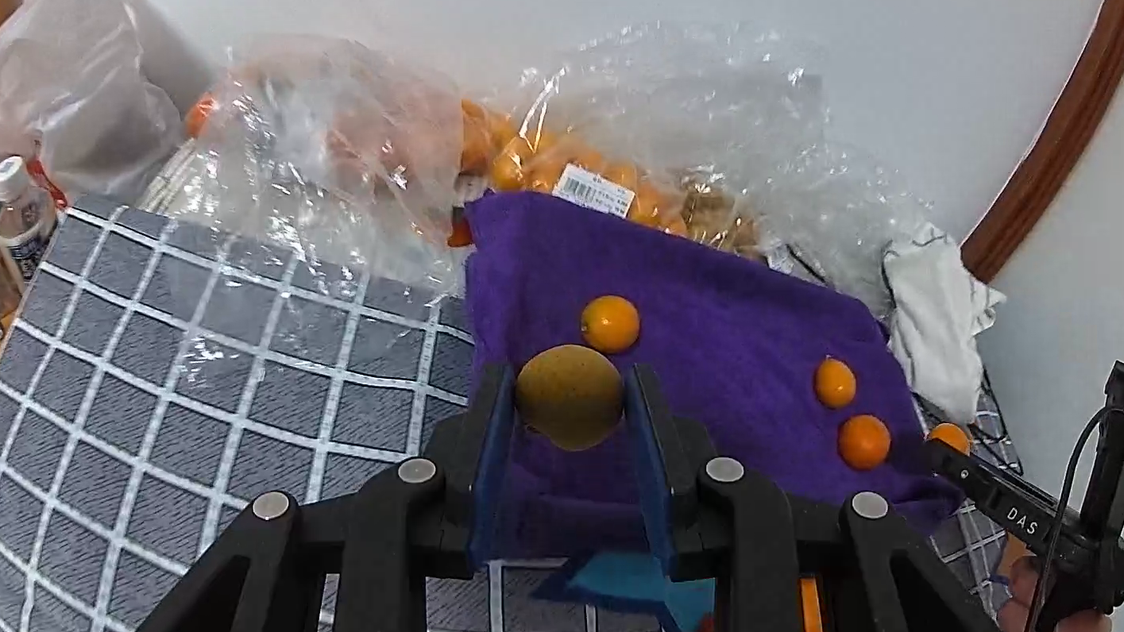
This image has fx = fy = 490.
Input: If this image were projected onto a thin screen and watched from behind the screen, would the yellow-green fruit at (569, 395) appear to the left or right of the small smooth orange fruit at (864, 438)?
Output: Right.
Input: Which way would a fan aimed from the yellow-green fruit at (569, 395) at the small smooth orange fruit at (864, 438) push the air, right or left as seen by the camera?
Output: Right.
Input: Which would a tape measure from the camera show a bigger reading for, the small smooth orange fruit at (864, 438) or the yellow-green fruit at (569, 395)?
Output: The small smooth orange fruit.
